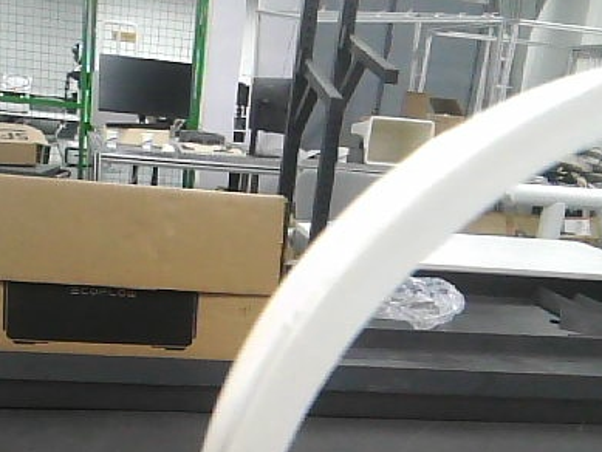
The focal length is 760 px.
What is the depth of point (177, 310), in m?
0.967
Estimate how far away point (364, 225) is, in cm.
8.4
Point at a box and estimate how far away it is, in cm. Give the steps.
Position in the image: (27, 265)
Edge pixels: (90, 353), (98, 183)
Size in the image = sqrt((98 - 90)^2 + (353 - 183)^2) = 170 px
True size ≈ 21.3 cm
Distance from the camera = focal length * true size / size in the image = 760 * 21.3 / 170 = 95.2 cm
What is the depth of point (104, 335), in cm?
96.0
